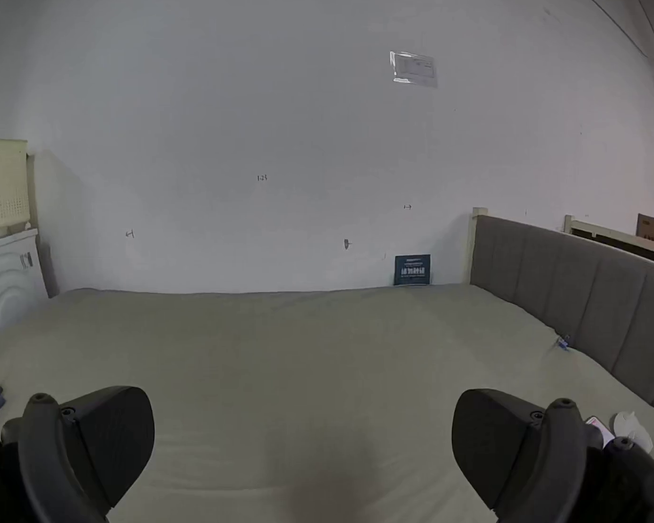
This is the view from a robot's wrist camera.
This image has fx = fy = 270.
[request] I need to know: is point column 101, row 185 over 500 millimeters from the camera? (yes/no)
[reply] yes
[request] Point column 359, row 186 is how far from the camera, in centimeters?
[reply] 107.6 centimeters
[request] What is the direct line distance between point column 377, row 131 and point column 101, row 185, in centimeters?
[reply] 127.7 centimeters
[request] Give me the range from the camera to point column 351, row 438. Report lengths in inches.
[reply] 15.7 inches
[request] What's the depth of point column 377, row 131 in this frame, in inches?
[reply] 40.4 inches
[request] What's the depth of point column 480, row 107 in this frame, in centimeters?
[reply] 103.9 centimeters
